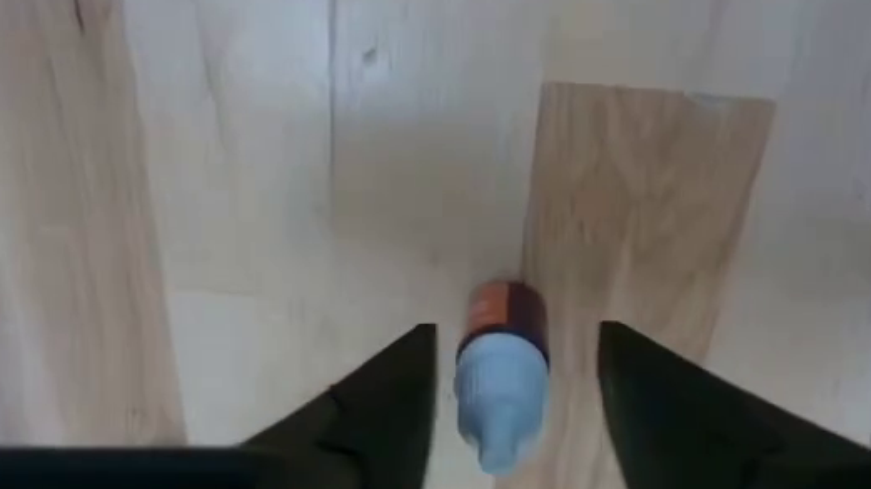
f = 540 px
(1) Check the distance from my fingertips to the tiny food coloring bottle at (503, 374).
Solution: 0.02 m
